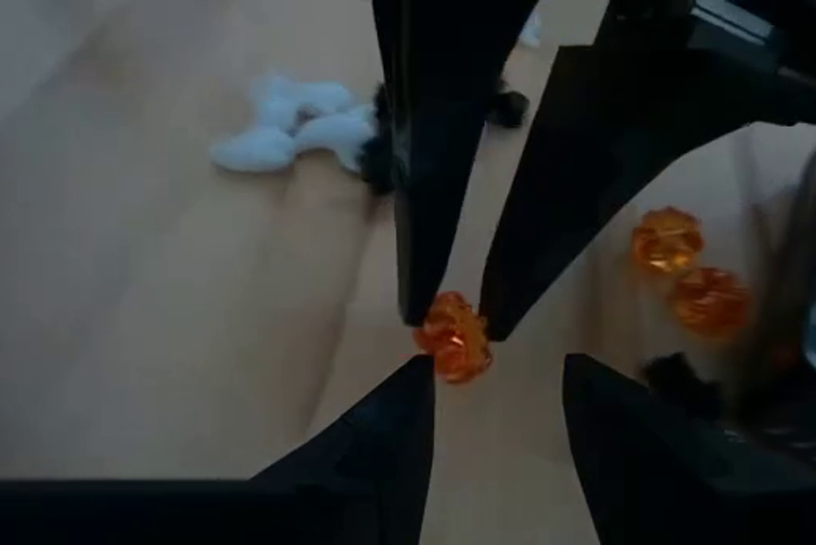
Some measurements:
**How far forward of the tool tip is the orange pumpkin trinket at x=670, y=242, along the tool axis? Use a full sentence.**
The remaining forward travel before the fingers are even with the orange pumpkin trinket at x=670, y=242 is 75 mm.

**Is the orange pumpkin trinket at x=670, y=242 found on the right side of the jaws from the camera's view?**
Yes

